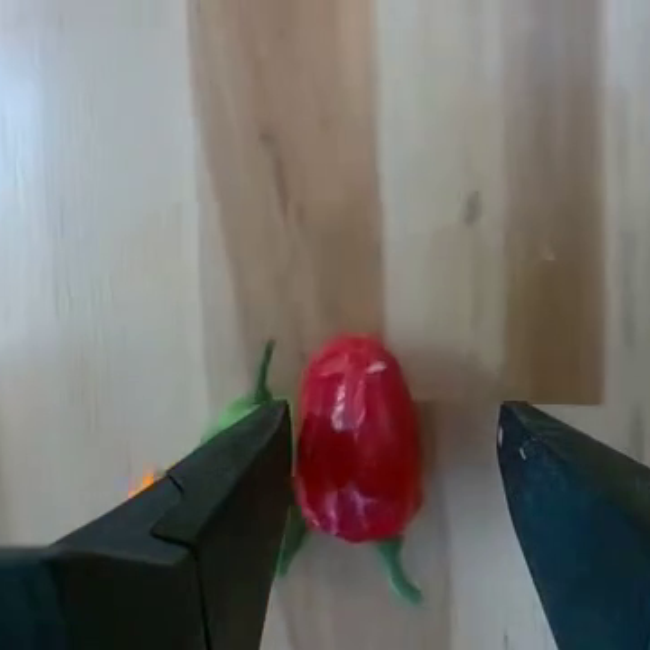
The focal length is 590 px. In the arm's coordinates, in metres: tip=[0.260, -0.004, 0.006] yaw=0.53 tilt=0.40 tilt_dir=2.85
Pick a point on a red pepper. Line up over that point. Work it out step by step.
Red pepper: pixel (358, 443)
Where the gripper would land: (404, 429)
Gap right in the image ≈ -0.008 m
Gap up in the image ≈ -0.002 m
Image right, in the arm's axes = (cos(yaw), sin(yaw)) = (cos(0.53), sin(0.53)) = (0.863, 0.506)
Image up, in the arm's axes = (-sin(yaw), cos(yaw)) = (-0.506, 0.863)
Move = gap right * image right + gap up * image up = -0.008 * (0.863, 0.506) + (-0.002) * (-0.506, 0.863) = (-0.006, -0.006) m
New position = tip + move = (0.260, -0.004) + (-0.006, -0.006) = (0.254, -0.010) m
Length of the move = sqrt((-0.006)^2 + (-0.006)^2) = 0.008 m
Lined up already (within 0.02 m)? 0.008 < 0.02, so yes
